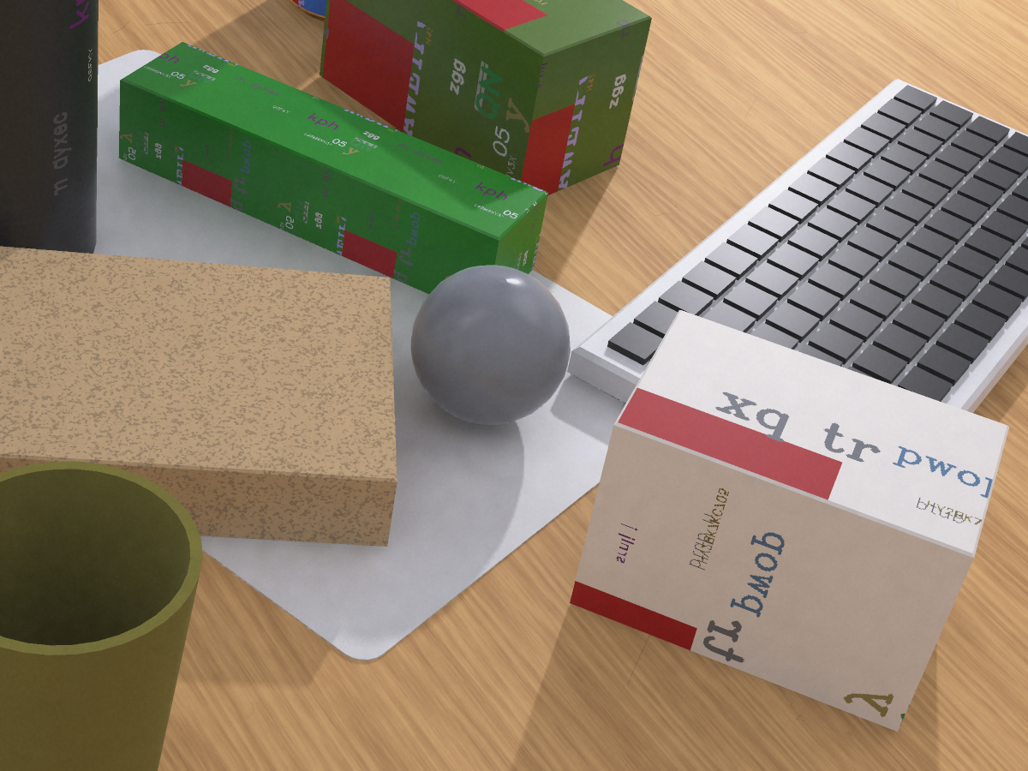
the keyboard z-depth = 74 cm
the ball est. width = 6 cm
